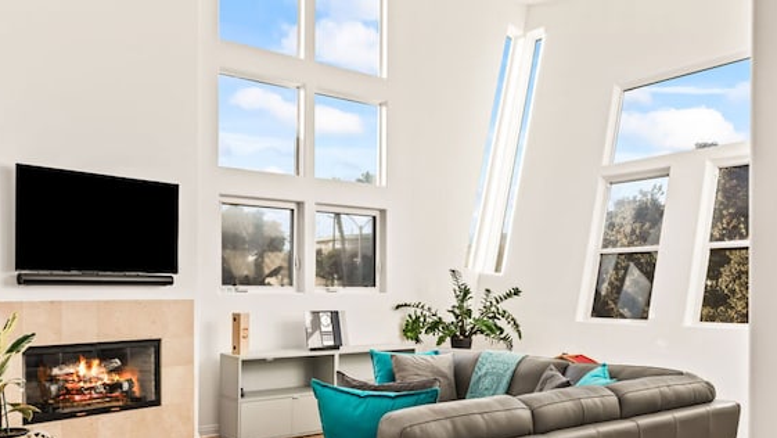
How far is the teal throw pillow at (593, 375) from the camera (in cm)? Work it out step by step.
Endpoints: (574, 385), (609, 369)
Actual size ≈ 19.5 cm
Size in the image = √((609 − 574)² + (385 − 369)²) = 38 px
Focal length ≈ 660 px
Depth = focal length × actual size / size in the image = 660 × 19.5 / 38 = 338.7 cm
